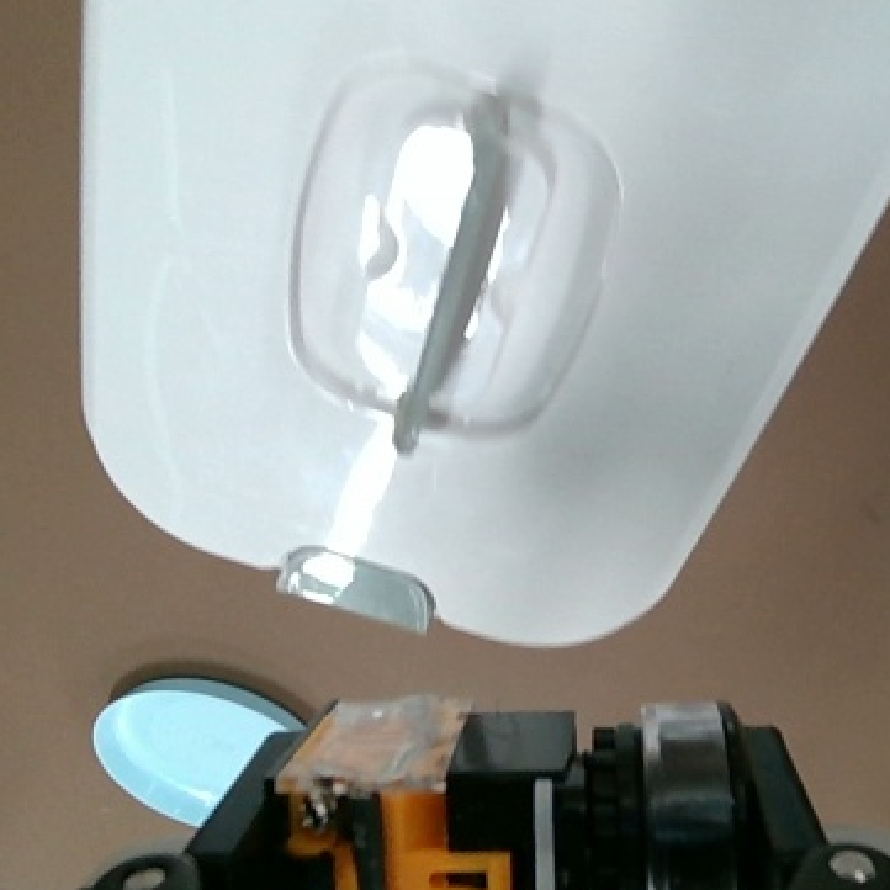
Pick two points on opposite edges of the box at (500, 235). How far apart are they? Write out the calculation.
Actual size: about 25.3 cm
Edges: (82, 235), (869, 235)
Size in the image = 869 - 82 = 787 px
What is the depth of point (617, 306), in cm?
31.1
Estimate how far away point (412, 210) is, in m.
0.298
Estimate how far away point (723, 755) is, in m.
0.134
